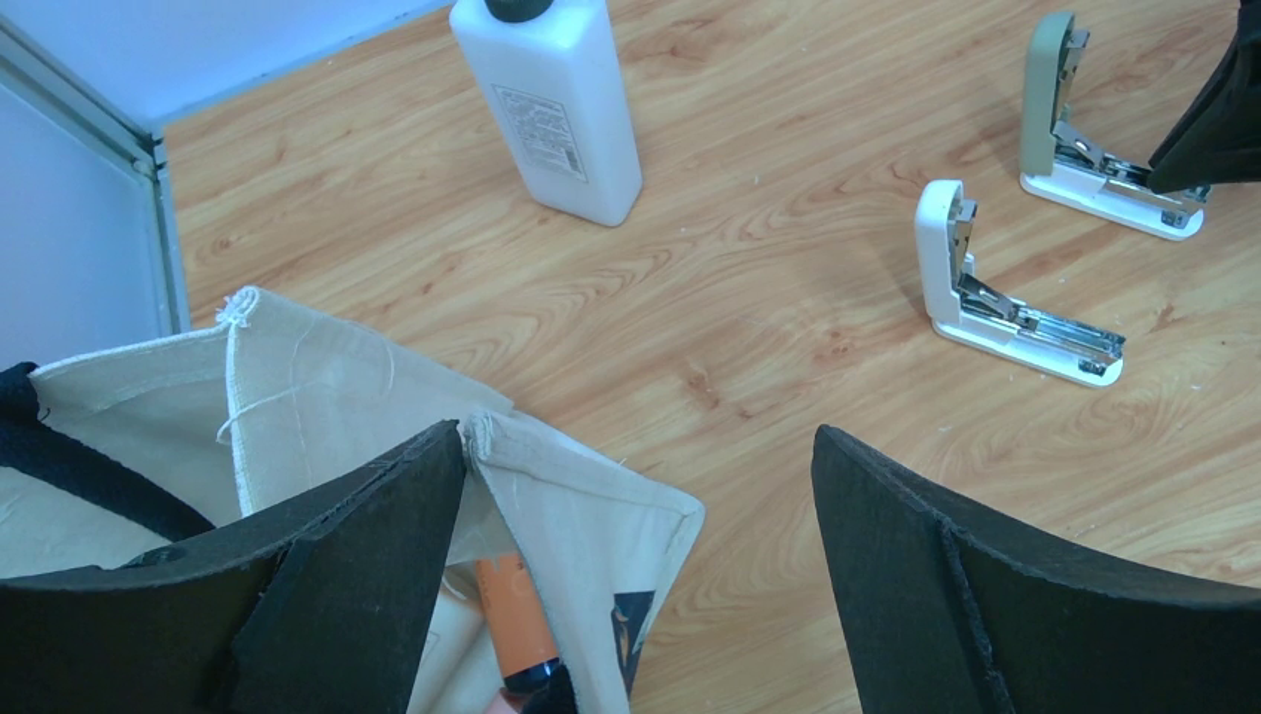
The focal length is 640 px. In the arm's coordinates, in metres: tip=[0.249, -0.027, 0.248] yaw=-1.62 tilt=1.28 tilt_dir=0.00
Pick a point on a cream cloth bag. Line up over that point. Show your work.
Cream cloth bag: pixel (142, 400)
Spot straight below the gripper: (702, 551)
Gap right in the picture ≈ -0.136 m
Gap up in the picture ≈ 0.014 m
Picture right, in the arm's axes = (cos(yaw), sin(yaw)) = (cos(-1.62), sin(-1.62)) = (-0.049, -0.999)
Picture up, in the arm's axes = (-sin(yaw), cos(yaw)) = (0.999, -0.049)
Move = gap right × picture right + gap up × picture up = -0.136 × (-0.049, -0.999) + 0.014 × (0.999, -0.049) = (0.021, 0.135) m
Target = tip + move = (0.249, -0.027) + (0.021, 0.135) = (0.270, 0.108) m
Length of the move = √(0.021² + 0.135²) = 0.137 m
Already lined up (within 0.02 m)? 0.137 ≥ 0.02, so no
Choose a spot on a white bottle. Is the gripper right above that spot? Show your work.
White bottle: pixel (536, 43)
Spot straight below the gripper: (702, 551)
Gap right in the picture ≈ -0.064 m
Gap up in the picture ≈ 0.223 m
Picture right, in the arm's axes = (cos(yaw), sin(yaw)) = (cos(-1.62), sin(-1.62)) = (-0.049, -0.999)
Picture up, in the arm's axes = (-sin(yaw), cos(yaw)) = (0.999, -0.049)
Move = gap right × picture right + gap up × picture up = -0.064 × (-0.049, -0.999) + 0.223 × (0.999, -0.049) = (0.226, 0.053) m
Target = tip + move = (0.249, -0.027) + (0.226, 0.053) = (0.475, 0.026) m
Length of the move = √(0.226² + 0.053²) = 0.232 m
Lined up (within 0.02 m)? 0.232 ≥ 0.02, so no
